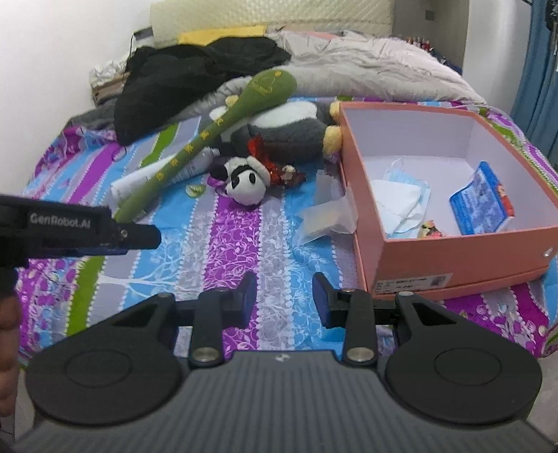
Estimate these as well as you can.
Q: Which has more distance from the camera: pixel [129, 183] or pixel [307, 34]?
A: Pixel [307, 34].
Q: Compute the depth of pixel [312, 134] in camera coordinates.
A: 16.6 in.
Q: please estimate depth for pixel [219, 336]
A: 2.9 in.
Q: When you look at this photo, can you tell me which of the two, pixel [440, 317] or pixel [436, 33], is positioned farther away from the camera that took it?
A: Pixel [436, 33].
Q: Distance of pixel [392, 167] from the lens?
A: 16.8 in.
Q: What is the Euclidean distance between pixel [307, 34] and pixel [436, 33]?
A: 52.4 in.
